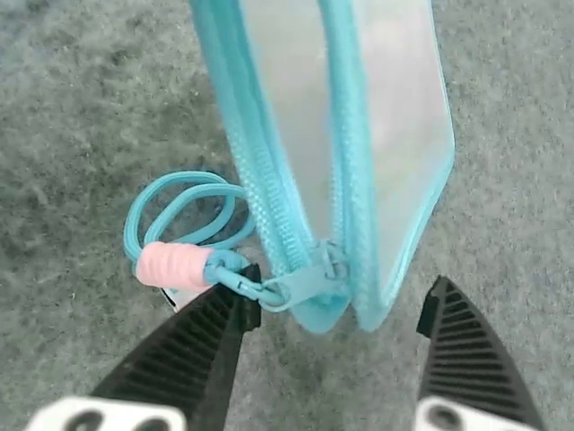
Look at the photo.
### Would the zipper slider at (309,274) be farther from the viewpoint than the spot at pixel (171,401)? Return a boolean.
True

